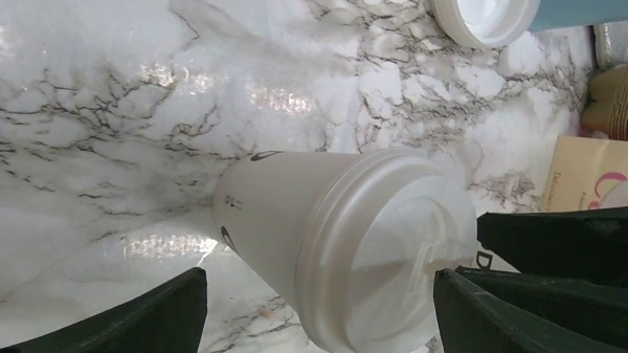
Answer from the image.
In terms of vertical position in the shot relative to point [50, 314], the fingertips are further up.
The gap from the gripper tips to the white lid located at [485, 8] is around 27 cm.
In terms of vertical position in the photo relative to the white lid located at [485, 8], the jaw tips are further down.
